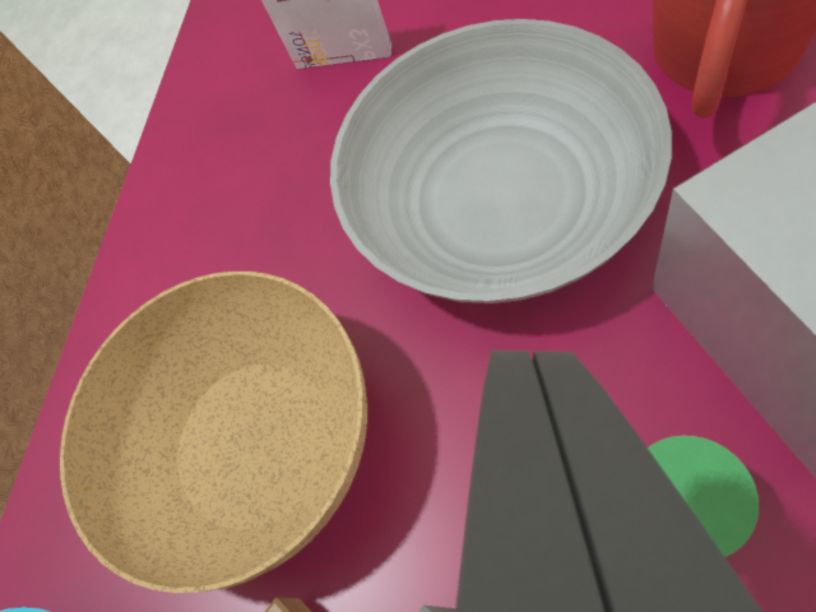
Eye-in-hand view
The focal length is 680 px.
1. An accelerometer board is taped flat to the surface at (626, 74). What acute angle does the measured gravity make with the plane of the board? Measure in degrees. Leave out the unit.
19
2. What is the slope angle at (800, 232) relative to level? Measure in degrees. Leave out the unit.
0
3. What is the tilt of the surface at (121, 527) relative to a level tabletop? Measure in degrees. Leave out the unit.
64
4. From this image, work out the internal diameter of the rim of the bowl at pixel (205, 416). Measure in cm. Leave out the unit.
12
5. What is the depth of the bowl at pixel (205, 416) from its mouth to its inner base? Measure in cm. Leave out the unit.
4
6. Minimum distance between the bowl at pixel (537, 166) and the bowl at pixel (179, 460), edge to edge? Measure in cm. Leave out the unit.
3
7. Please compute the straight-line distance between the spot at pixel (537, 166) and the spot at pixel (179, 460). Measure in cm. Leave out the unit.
21
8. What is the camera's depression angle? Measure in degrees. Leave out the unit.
62
